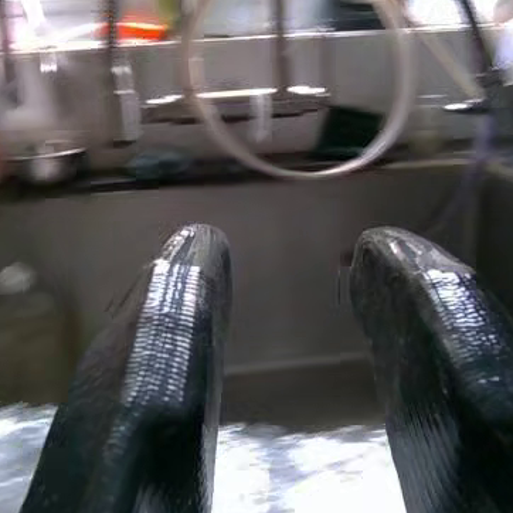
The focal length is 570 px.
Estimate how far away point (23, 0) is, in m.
0.580
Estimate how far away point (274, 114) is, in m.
0.583
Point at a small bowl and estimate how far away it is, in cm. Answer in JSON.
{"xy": [53, 162], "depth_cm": 56.4}
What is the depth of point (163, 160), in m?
0.584
